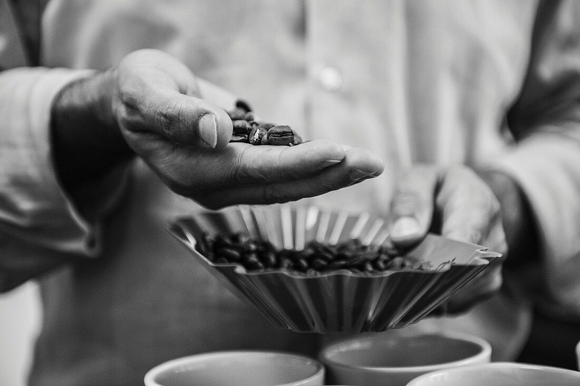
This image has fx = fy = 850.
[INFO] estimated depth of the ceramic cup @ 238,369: 453 millimeters
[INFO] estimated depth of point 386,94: 680 millimeters
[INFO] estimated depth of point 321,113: 655 millimeters
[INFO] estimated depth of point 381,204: 671 millimeters
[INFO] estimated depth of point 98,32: 657 millimeters
